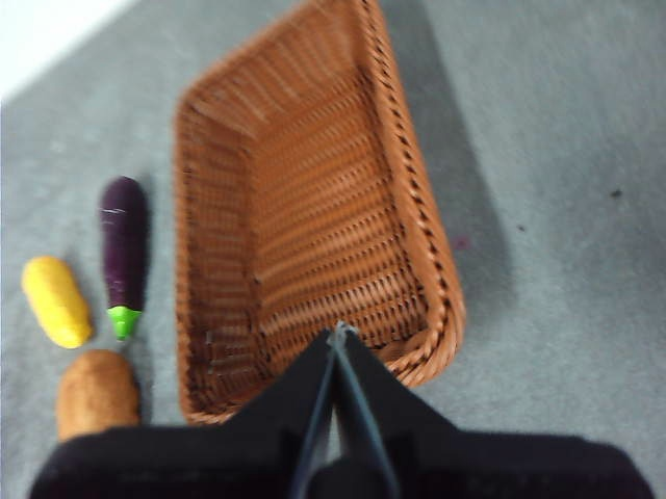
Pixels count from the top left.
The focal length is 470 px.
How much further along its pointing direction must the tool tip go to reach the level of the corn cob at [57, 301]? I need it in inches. 12.1
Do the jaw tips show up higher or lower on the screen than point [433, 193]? lower
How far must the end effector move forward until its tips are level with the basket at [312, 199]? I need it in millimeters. 239
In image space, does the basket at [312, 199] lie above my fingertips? yes
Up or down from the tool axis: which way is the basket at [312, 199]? down
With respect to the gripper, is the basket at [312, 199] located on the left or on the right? left
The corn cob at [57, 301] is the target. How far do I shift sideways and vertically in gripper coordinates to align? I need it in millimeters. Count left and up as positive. 278, -145
